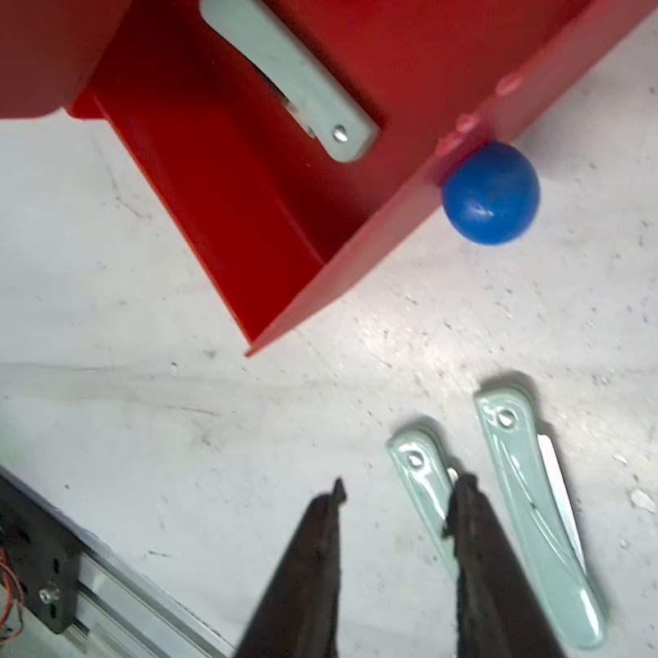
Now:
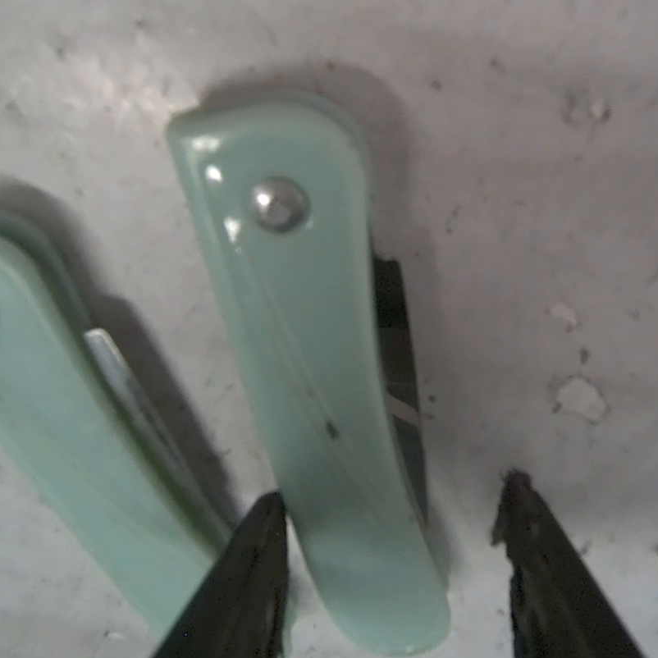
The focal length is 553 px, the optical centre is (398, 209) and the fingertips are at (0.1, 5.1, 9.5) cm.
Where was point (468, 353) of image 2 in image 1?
[588, 478]
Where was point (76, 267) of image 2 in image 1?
[443, 446]
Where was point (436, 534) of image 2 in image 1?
[599, 583]
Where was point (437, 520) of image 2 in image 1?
[601, 575]
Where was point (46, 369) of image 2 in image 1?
[437, 486]
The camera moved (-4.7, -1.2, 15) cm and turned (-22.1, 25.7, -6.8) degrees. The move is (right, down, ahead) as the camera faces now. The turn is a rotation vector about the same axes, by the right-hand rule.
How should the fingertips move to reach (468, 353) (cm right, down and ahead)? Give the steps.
In image 1: (588, 478)
Lens distortion: small
With the camera's turn undone = (588, 478) rotated by (22.1, -25.7, 6.8) degrees = (308, 242)
Parallax in x = 308 - 468 = -160 px
Pixels from centre = 308 - 398 = -90 px
Depth = (focal length × move right - pixels from centre × move ahead) / parallax = (553 × (-4.7) - (-90) × 15) / (-160) = (-2599.1 - (-1350)) / (-160) = -1249.1 / (-160) = 7.8 cm
Right of the camera = (x - centre x) × depth / focal length = (468 - 398) × 7.8 / 553 = 1.0 cm
Down from the camera = (y - centre y) × depth / focal length = (353 - 209) × 7.8 / 553 = 2.0 cm
From the fingertips = (right, down, depth) - fingertips = (1.0, 2.0, 7.8) - (0.1, 5.1, 9.5) = (0.9, -3.1, -1.7) cm
Between the fingers? no
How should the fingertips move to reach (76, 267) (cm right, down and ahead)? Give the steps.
In image 1: (443, 446)
Lens distortion: small
With the camera's turn undone = (443, 446) rotated by (22.1, -25.7, 6.8) degrees = (173, 214)
Parallax in x = 173 - 76 = 97 px
Pixels from centre = 173 - 398 = -225 px
Depth = (focal length × move right - pixels from centre × move ahead) / parallax = (553 × (-4.7) - (-225) × 15) / 97 = (-2599.1 - (-3375)) / 97 = 775.9 / 97 = 8.0 cm
Right of the camera = (x - centre x) × depth / focal length = (76 - 398) × 8.0 / 553 = -4.7 cm
Down from the camera = (y - centre y) × depth / focal length = (267 - 209) × 8.0 / 553 = 0.8 cm
From the fingertips = (right, down, depth) - fingertips = (-4.7, 0.8, 8.0) - (0.1, 5.1, 9.5) = (-4.8, -4.3, -1.5) cm
Between the fingers? no
